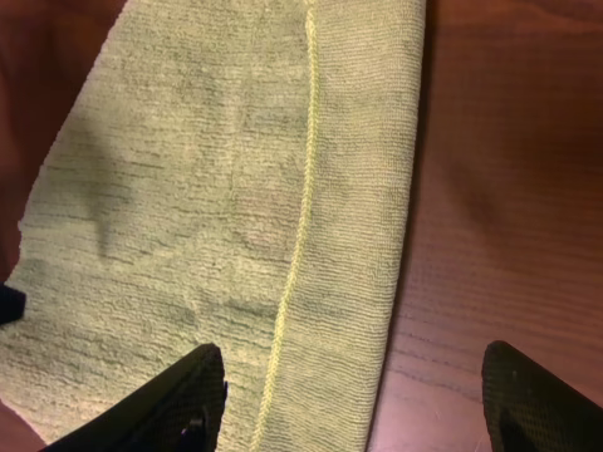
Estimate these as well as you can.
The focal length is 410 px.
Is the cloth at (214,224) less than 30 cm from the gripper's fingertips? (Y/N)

Y

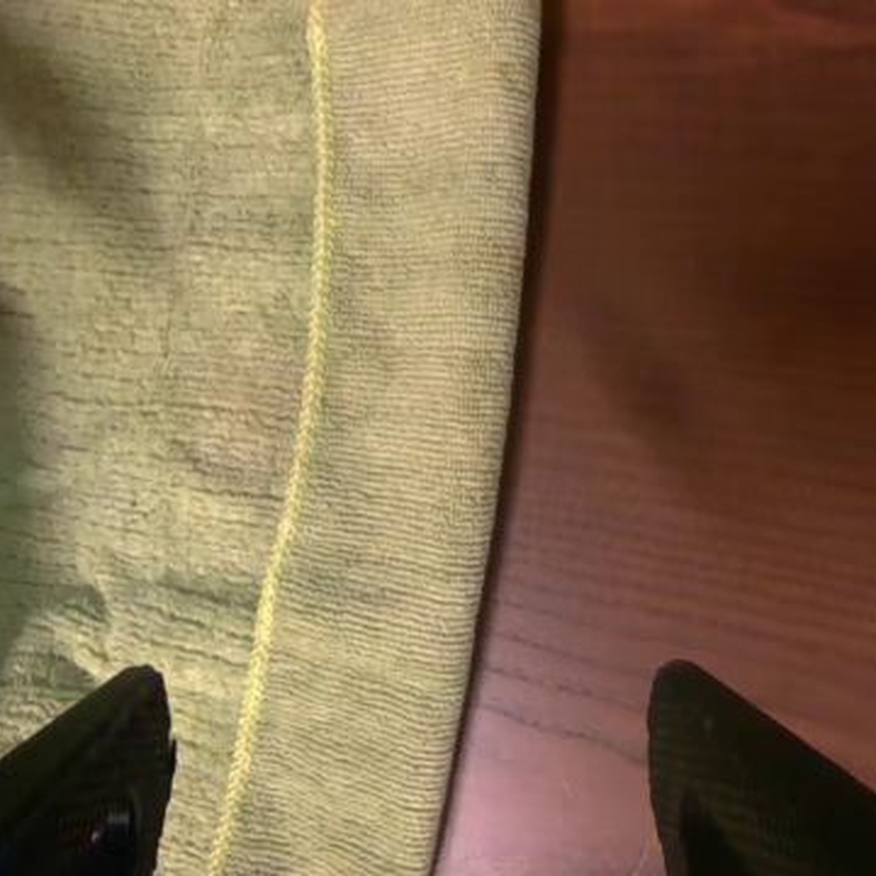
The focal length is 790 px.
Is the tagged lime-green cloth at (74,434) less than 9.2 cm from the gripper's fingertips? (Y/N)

N

